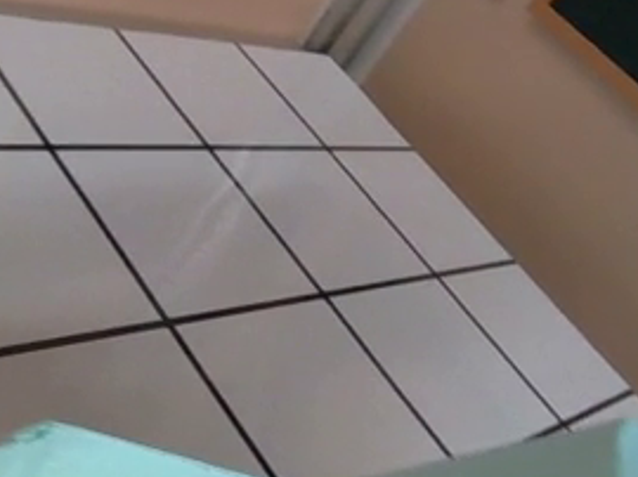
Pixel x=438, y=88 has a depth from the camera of 0.688 m.
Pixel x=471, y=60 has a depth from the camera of 0.673 m.
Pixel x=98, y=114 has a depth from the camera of 0.438 m.
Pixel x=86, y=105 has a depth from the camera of 0.436 m.
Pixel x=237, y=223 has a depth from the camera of 0.438 m.
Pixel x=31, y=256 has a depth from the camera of 0.338 m.
